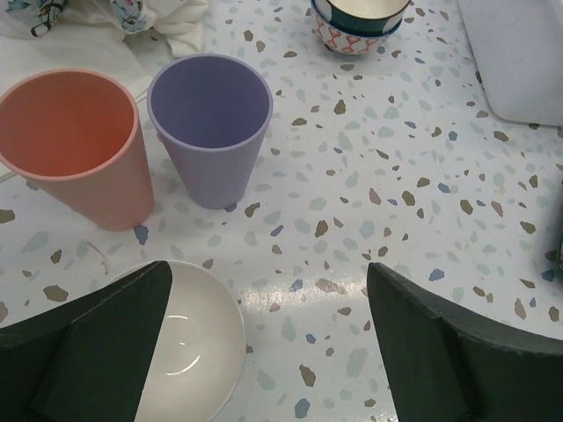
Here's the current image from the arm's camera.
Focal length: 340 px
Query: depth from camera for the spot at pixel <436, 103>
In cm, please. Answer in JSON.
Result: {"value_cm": 44.9}
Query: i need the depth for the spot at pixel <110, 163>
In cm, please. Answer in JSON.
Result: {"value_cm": 21.0}
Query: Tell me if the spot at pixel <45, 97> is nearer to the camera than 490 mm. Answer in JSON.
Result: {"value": true}
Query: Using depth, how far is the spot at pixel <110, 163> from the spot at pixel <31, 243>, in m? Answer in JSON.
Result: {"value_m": 0.164}
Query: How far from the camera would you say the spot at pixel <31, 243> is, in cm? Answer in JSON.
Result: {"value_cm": 30.4}
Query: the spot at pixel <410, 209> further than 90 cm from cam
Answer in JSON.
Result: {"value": false}
